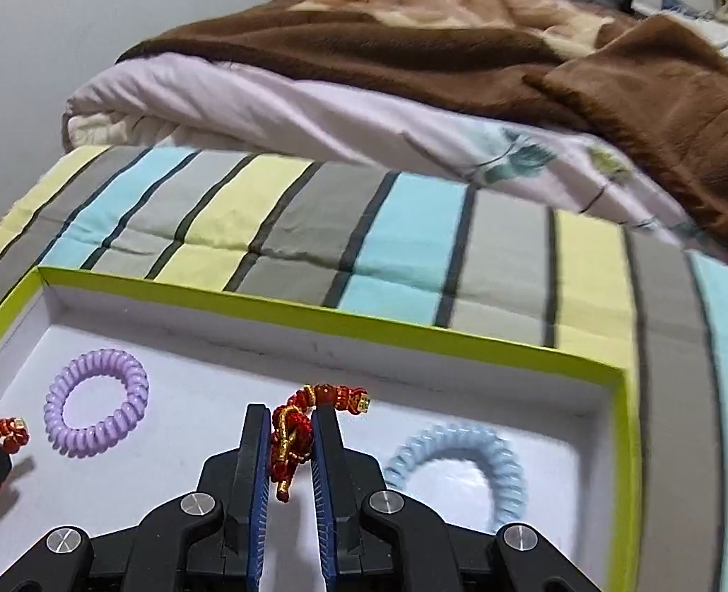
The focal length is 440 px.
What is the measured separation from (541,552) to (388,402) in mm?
104

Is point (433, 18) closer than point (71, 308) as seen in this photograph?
No

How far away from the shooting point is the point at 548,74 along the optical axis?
44.4 cm

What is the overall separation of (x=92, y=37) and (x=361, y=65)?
3.286 feet

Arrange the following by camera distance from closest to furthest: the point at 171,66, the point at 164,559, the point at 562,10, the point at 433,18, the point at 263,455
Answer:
the point at 164,559 → the point at 263,455 → the point at 171,66 → the point at 433,18 → the point at 562,10

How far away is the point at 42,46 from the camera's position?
31.90 inches

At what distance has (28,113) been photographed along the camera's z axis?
87.3 centimetres

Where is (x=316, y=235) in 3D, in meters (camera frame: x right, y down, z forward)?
(-0.024, -0.032, 0.226)

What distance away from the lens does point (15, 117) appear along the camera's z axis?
0.84 m

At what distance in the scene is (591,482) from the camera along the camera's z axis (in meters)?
0.14

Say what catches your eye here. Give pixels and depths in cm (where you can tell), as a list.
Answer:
- striped cloth [431, 253]: 21.8 cm
- light blue coil bracelet [459, 462]
- purple coil bracelet [97, 414]
- brown blanket [502, 41]: 51.8 cm

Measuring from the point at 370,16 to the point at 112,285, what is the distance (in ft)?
2.04

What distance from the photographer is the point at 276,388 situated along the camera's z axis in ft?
0.56

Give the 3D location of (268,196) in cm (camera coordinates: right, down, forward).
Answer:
(-5.6, -6.0, 25.0)

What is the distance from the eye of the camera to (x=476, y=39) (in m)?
0.52

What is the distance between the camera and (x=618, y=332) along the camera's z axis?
0.616ft

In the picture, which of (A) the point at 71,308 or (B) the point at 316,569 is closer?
(B) the point at 316,569

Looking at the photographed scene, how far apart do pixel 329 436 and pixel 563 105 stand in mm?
451
